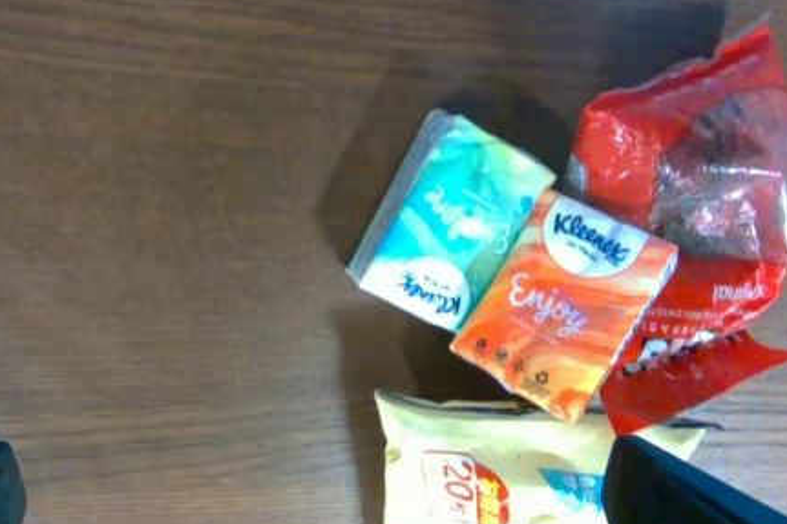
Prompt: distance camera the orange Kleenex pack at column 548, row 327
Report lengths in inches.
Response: 8.6 inches

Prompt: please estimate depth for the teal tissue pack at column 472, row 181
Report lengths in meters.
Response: 0.224 meters

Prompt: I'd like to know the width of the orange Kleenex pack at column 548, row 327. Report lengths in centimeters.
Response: 5.0 centimeters

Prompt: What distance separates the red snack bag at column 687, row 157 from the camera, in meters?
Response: 0.216 meters

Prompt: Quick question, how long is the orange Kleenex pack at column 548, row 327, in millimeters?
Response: 74 millimeters

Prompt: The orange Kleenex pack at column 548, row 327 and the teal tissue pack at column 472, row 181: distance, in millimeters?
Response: 61 millimeters

